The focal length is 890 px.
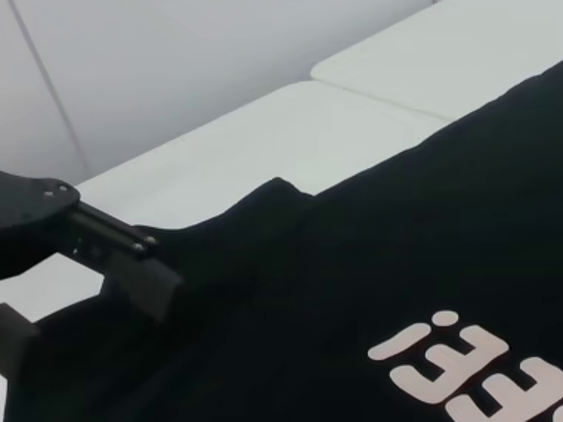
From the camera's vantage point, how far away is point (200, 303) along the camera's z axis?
0.534 m

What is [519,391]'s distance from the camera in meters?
0.396

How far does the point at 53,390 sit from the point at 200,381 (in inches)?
3.52

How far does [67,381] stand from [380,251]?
7.54 inches

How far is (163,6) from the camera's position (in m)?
0.797

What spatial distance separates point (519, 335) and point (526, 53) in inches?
14.37

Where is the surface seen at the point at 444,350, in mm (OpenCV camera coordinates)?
(80, 68, 435)

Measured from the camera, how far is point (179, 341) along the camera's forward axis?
508 mm

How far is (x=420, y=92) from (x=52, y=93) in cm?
31.3

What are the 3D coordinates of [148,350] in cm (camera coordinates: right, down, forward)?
(-7.5, 7.9, 51.0)

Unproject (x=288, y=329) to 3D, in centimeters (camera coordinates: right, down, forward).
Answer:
(0.4, 6.5, 48.8)

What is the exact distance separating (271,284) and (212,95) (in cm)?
35.6

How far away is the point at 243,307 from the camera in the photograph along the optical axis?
0.518m

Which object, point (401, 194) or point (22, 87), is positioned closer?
point (401, 194)

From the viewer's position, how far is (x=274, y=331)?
490 millimetres

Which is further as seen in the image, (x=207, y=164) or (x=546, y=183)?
(x=207, y=164)

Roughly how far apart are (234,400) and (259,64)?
46.8 cm

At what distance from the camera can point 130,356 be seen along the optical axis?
510 millimetres

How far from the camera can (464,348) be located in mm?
432

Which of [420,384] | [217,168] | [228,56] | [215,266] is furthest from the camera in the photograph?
[228,56]

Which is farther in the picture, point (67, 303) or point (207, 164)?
point (207, 164)

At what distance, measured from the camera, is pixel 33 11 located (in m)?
0.749

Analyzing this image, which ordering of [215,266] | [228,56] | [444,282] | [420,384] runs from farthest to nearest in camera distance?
[228,56] > [215,266] > [444,282] > [420,384]
